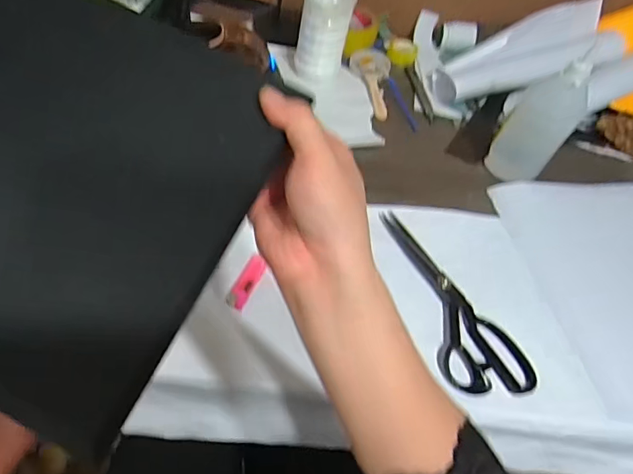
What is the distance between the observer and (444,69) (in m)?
0.826

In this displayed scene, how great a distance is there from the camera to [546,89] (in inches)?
25.63

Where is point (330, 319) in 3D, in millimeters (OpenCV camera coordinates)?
(7, 48, 278)

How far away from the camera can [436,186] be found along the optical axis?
0.718 m

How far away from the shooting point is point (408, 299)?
23.12 inches

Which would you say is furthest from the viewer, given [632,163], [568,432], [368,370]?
[632,163]

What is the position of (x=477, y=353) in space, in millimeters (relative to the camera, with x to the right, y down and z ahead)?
(168, 126, 546)

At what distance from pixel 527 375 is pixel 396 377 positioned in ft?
1.010

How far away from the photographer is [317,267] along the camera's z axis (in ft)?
0.885

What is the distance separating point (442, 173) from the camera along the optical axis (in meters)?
0.729

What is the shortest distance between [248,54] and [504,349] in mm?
528

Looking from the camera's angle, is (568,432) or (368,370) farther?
(568,432)

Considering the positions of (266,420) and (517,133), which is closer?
(266,420)

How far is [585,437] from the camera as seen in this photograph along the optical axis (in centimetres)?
50.2

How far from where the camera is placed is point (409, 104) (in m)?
0.809

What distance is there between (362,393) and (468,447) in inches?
3.37

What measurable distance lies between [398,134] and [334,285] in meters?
0.532

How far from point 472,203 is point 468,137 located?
0.440ft

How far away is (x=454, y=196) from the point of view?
27.93 inches

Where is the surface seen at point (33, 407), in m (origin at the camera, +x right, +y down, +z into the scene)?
(-0.110, 0.067, 0.165)

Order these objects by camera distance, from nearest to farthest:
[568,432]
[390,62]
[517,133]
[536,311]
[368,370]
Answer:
1. [368,370]
2. [568,432]
3. [536,311]
4. [517,133]
5. [390,62]

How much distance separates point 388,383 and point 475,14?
1081 millimetres

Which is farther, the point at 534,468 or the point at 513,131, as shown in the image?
the point at 513,131
